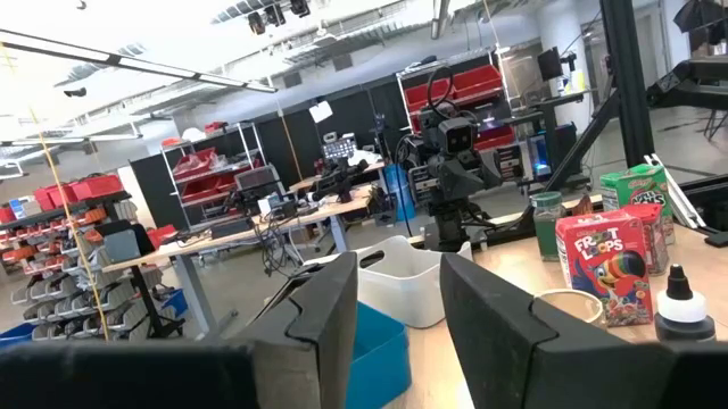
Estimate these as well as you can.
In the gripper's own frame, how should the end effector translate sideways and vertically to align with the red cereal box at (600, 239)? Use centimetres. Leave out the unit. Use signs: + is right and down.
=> [24.3, 11.3]
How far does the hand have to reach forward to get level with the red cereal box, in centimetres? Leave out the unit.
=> 26.9
